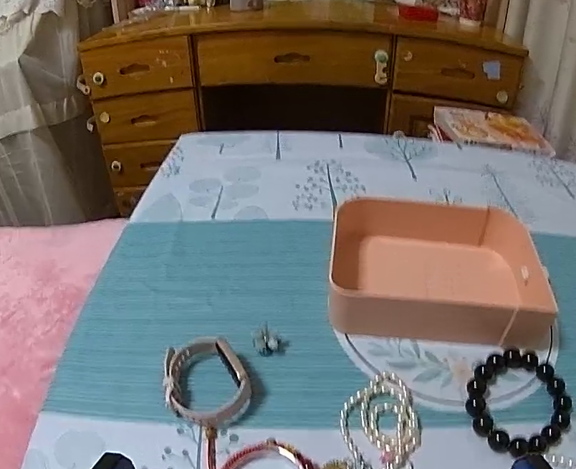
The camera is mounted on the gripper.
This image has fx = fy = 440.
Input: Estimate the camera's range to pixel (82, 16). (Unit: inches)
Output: around 45.3 inches
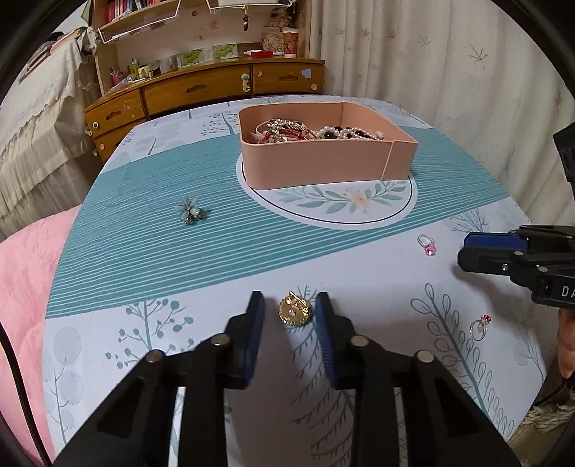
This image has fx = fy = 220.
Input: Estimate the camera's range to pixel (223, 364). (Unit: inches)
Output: around 2.7 inches
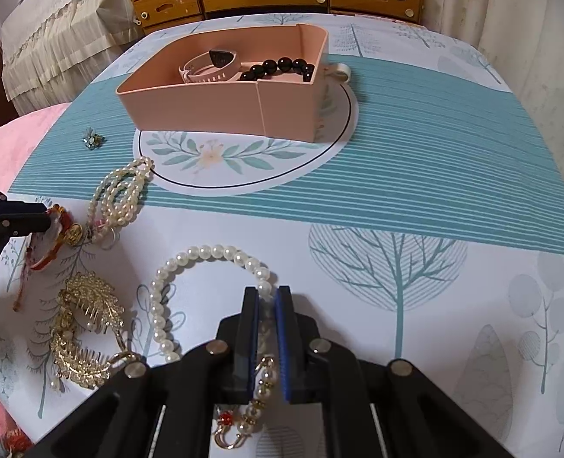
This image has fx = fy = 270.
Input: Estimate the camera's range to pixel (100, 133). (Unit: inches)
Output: around 8.8 inches
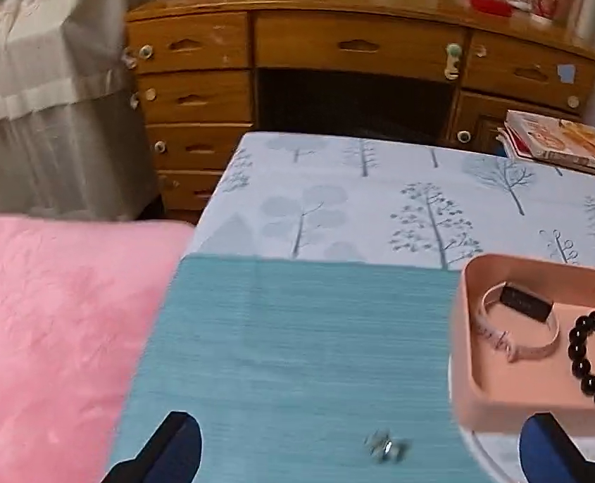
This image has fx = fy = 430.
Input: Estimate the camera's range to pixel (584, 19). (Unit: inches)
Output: around 34.6 inches
